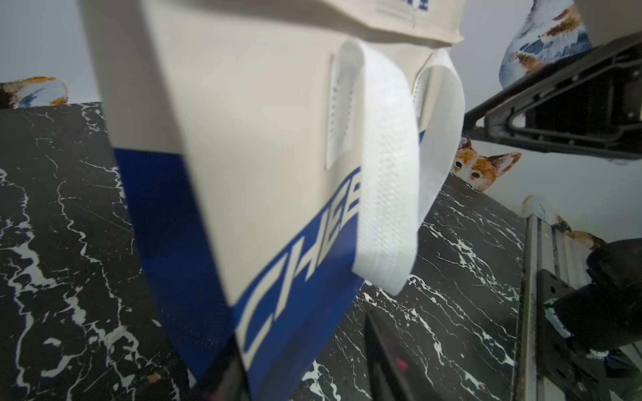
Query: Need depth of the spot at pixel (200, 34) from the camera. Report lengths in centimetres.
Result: 4.1 cm.
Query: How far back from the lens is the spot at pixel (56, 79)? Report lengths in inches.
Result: 14.5 in.
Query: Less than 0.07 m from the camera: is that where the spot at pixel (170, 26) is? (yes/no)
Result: Yes.
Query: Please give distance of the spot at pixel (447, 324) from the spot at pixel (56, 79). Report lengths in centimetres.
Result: 68.2 cm.
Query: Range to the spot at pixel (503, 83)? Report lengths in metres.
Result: 0.499 m.
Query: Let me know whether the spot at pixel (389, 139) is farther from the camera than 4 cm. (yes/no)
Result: Yes.
